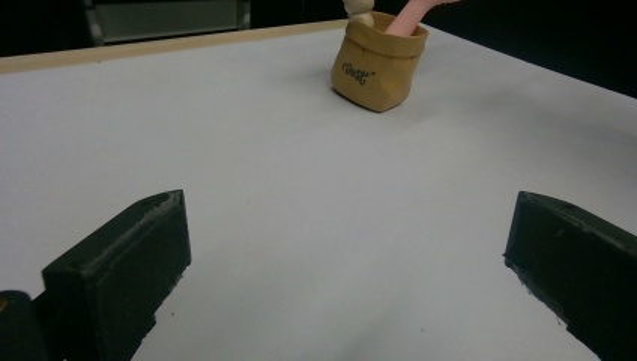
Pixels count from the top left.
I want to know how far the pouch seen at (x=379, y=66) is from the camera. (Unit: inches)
12.1
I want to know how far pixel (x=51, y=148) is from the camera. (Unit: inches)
8.7
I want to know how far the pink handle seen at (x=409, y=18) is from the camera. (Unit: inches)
12.5
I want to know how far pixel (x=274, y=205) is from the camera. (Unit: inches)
8.4
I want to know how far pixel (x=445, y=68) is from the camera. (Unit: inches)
19.2
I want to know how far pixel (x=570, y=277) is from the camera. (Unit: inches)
2.6
